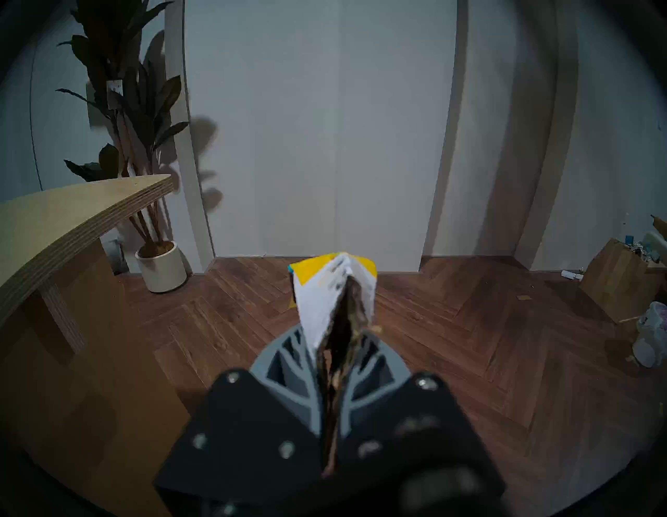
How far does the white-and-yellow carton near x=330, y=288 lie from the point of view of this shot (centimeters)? Depth: 8.6 centimeters.
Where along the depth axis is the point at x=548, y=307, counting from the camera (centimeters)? The camera is 120.1 centimeters from the point at x=548, y=307.
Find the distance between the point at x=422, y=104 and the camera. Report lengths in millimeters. Looks like 1072 millimeters.
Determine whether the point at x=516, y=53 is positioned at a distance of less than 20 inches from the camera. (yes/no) no
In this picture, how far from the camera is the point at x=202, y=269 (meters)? Estimated at 1.462 meters.
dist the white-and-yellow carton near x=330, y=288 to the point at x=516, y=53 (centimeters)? That's roughly 183.3 centimeters.
